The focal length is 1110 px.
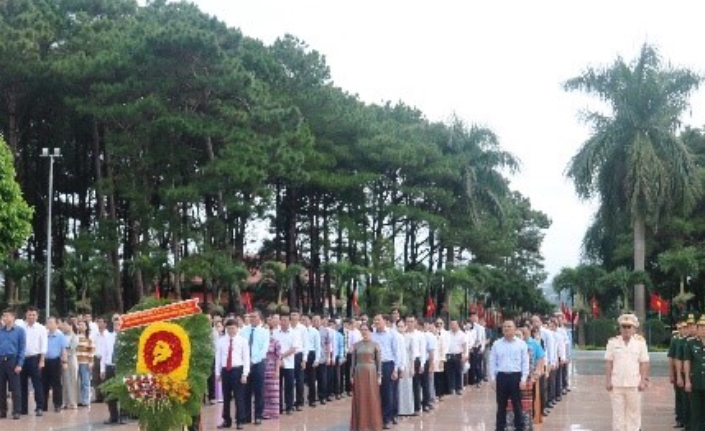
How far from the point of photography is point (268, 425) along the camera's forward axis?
16.1 m

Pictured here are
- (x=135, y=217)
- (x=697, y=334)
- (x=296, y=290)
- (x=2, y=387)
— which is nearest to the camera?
(x=697, y=334)

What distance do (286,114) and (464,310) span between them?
1682cm

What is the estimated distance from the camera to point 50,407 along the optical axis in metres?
19.2

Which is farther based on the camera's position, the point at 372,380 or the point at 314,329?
the point at 314,329

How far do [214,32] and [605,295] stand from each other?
19914 mm

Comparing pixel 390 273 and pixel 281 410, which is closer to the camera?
pixel 281 410

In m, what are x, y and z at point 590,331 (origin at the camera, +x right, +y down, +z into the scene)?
(10.05, 4.89, 46.88)

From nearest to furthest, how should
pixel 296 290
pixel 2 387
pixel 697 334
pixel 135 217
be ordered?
1. pixel 697 334
2. pixel 2 387
3. pixel 135 217
4. pixel 296 290

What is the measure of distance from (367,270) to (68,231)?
1741 centimetres

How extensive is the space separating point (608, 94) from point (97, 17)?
76.4 ft

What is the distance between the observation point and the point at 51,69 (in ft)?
141

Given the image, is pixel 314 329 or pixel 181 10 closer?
pixel 314 329

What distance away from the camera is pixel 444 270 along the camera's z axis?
4739 centimetres

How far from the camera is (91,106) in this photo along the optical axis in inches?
1610

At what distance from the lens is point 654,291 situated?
48.7 meters

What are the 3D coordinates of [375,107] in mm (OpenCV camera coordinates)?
(1110, -5193, 53702)

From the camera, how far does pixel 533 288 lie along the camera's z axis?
60.2 m

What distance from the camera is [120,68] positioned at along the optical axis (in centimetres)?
4062

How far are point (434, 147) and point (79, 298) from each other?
1649 centimetres

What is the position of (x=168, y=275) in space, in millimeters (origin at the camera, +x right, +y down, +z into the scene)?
(-7702, 2511, 46567)

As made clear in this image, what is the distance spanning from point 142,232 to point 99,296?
6.86 m

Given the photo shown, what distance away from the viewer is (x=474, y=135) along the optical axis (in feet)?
169
